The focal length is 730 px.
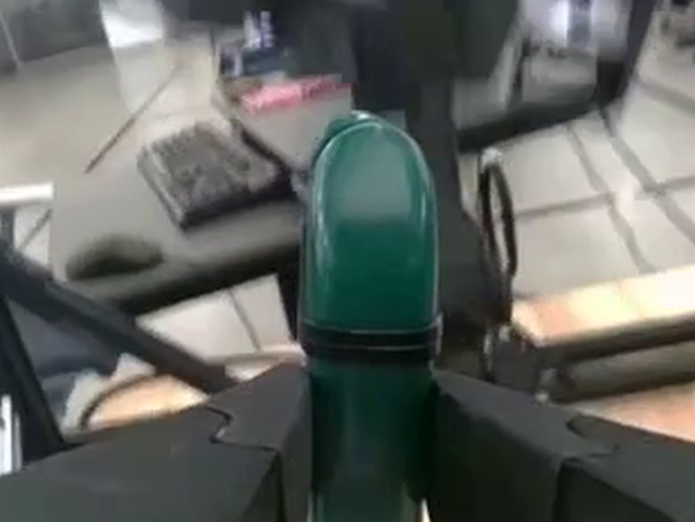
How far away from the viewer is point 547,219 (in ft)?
9.53

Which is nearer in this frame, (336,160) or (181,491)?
(181,491)

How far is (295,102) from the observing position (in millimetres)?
1145

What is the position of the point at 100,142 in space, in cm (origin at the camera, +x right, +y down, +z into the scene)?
(-121.8, -58.0, 352.2)

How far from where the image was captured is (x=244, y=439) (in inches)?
2.42

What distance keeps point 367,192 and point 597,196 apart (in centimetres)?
309.5

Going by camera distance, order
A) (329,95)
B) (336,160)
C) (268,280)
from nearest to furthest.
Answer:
(336,160) < (268,280) < (329,95)

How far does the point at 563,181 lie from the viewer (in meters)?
3.21

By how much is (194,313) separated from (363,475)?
80.9cm

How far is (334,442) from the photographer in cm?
9.5

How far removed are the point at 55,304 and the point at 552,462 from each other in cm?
53.2

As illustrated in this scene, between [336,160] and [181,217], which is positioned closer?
[336,160]

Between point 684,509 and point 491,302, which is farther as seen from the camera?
point 491,302

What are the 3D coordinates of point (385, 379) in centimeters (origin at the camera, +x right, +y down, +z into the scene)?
(0.5, 1.5, 9.4)

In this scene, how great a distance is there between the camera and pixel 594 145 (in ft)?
11.50

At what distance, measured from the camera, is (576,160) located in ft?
11.11

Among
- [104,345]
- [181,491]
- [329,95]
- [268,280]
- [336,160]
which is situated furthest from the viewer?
[329,95]

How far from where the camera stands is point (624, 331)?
0.65 meters

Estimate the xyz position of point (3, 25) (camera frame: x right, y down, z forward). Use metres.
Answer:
(-2.135, -1.458, 4.400)

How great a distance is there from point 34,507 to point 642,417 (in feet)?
1.97

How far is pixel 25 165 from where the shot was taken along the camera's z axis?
339.8cm

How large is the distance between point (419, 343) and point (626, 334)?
606 mm

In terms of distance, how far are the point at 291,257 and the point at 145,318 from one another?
0.613 ft
